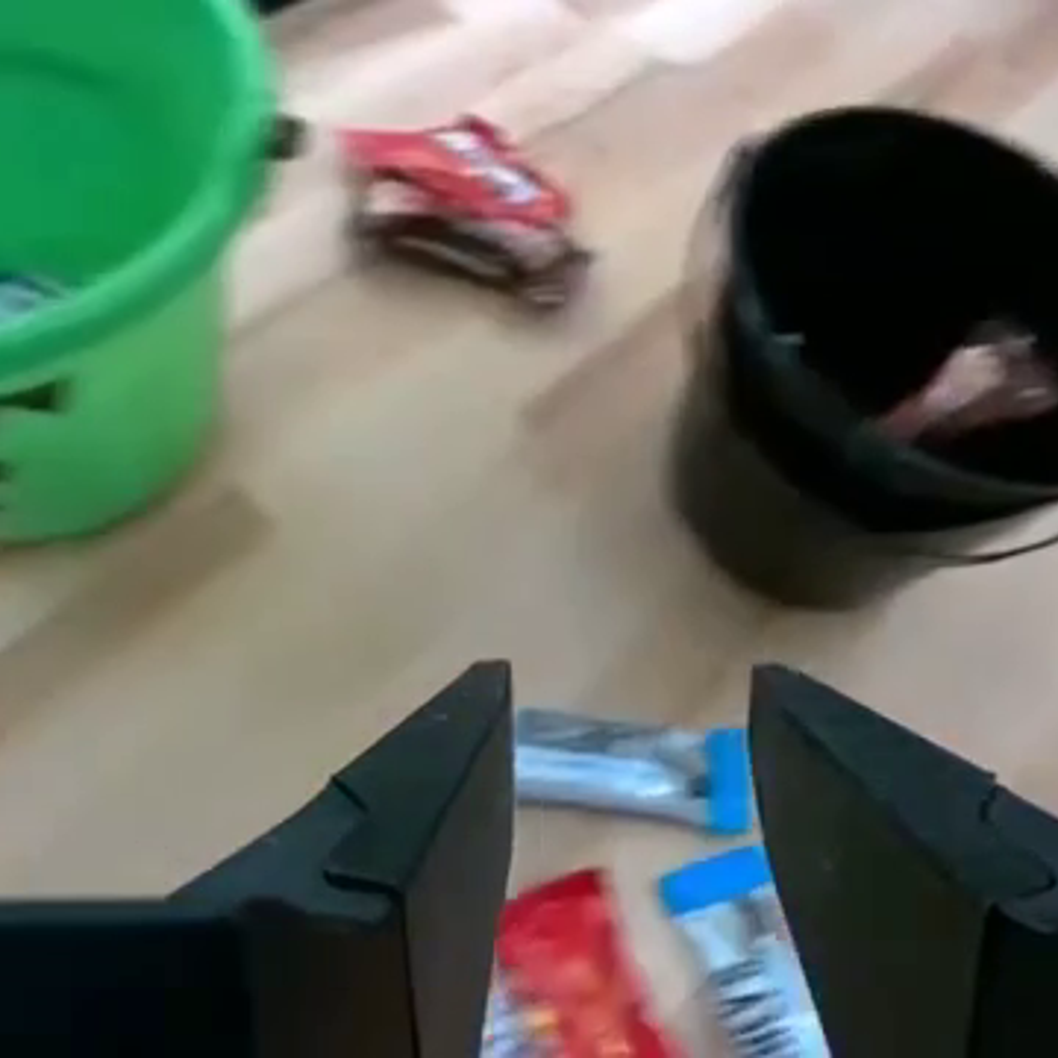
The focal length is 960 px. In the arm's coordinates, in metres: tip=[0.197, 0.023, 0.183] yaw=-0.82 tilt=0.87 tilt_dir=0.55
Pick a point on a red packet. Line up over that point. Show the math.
Red packet: at (562, 956)
Spot straight below the gripper: (434, 917)
Gap right in the image ≈ 0.036 m
Gap up in the image ≈ -0.011 m
Image right, in the arm's axes = (cos(yaw), sin(yaw)) = (cos(-0.82), sin(-0.82)) = (0.682, -0.731)
Image up, in the arm's axes = (-sin(yaw), cos(yaw)) = (0.731, 0.682)
Move = gap right · image right + gap up · image up = 0.036 · (0.682, -0.731) + (-0.011) · (0.731, 0.682) = (0.017, -0.034) m
New position = tip + move = (0.197, 0.023) + (0.017, -0.034) = (0.214, -0.011) m
Length of the move = √(0.017² + (-0.034)²) = 0.038 m
Already lined up (within 0.02 m)? 0.038 ≥ 0.02, so no
